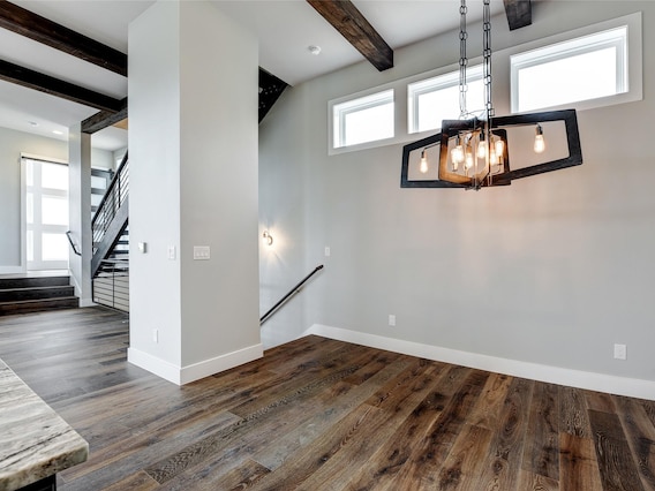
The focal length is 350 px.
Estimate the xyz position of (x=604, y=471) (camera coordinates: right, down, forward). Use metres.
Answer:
(1.54, 1.26, 1.89)

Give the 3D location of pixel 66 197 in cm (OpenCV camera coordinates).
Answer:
(-586, -107, 784)

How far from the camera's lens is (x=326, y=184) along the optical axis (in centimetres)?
459

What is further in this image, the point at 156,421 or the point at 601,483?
the point at 156,421

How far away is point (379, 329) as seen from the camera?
413 cm

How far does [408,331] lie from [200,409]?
232cm

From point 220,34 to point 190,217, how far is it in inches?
71.5

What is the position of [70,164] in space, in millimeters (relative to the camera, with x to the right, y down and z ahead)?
(-4884, -1547, 6651)

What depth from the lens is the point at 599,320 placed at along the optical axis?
9.51ft

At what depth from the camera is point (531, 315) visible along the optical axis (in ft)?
10.5

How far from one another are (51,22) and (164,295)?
301cm

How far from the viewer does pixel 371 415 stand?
2487mm

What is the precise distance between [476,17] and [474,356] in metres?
3.37

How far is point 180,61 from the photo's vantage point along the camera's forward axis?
9.96 ft

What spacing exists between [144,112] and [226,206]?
124 cm

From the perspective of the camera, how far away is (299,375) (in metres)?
3.24

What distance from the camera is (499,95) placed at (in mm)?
3341

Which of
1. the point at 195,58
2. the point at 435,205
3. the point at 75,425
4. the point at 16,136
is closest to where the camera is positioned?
the point at 75,425

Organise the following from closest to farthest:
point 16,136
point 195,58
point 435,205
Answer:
point 195,58
point 435,205
point 16,136

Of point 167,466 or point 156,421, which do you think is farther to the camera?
point 156,421

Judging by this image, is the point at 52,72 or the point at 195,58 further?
the point at 52,72

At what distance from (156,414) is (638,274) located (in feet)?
12.7

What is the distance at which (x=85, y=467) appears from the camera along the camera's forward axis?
1.91m
